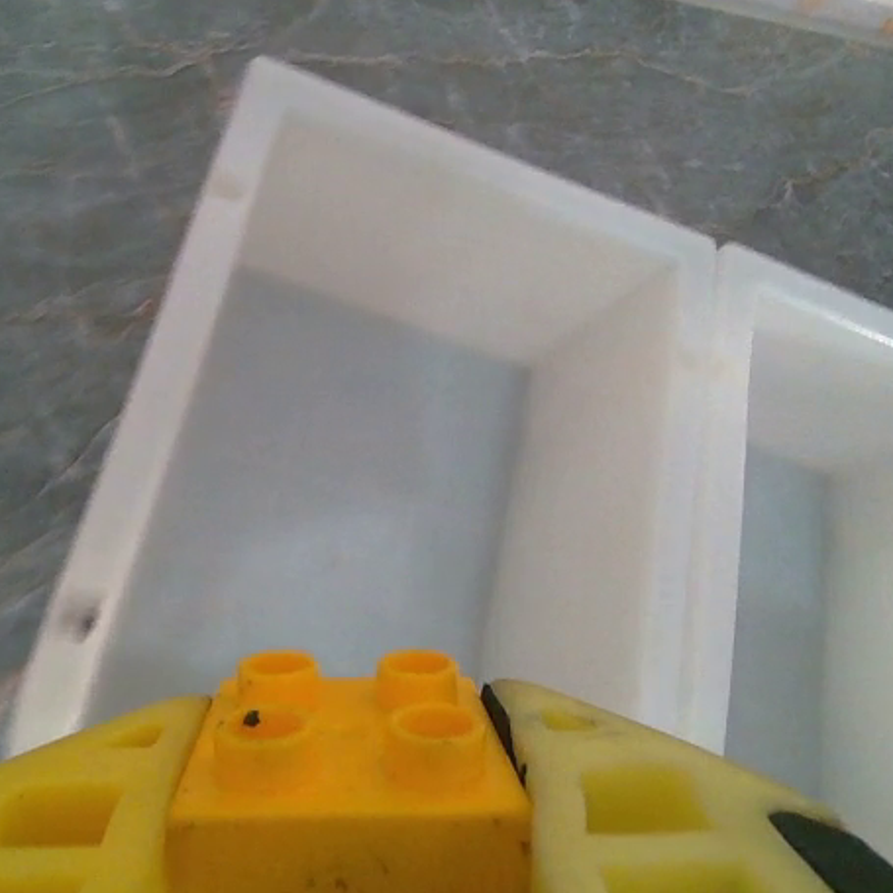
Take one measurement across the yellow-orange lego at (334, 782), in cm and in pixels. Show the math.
Actual span ≈ 3.0 cm
Endpoints: (179, 782), (519, 782)
Apparent span = 519 - 179 = 340 px
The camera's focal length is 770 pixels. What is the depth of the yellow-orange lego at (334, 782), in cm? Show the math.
Distance = focal length · actual span / apparent span = 770 · 3.0 / 340 = 6.8 cm
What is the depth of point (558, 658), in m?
0.183
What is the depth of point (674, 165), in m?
0.303
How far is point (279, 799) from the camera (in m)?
0.063
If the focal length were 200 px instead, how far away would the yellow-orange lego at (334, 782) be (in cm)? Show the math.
Distance = focal length · actual span / apparent span = 200 · 3.0 / 340 = 1.8 cm
